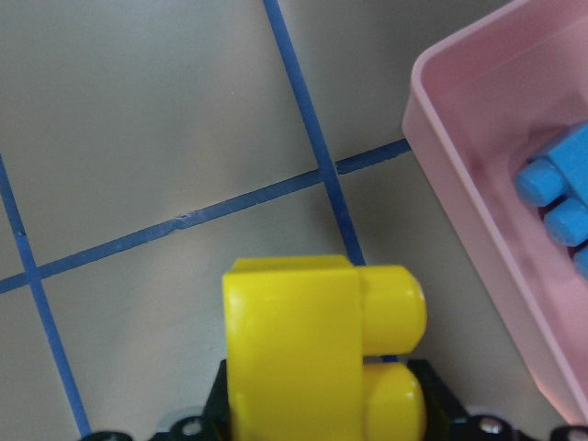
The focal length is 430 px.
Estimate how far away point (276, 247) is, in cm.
31.1
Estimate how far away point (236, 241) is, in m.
0.31
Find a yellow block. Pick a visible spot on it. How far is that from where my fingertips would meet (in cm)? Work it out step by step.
Where the fingertips would meet: at (329, 375), depth: about 16.0 cm
Yellow block: at (305, 317), depth: about 12.0 cm
Ahead = object depth - fingertip depth = 12.0 - 16.0 = -4.0 cm
Right of the fingertips: about -1.0 cm
Down from the fingertips: about -3.1 cm
Total distance = sqrt(ahead^2 + right^2 + down^2) = sqrt((-4.0)^2 + (-1.0)^2 + (-3.1)^2) = 5.2 cm
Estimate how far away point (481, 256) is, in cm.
25.8
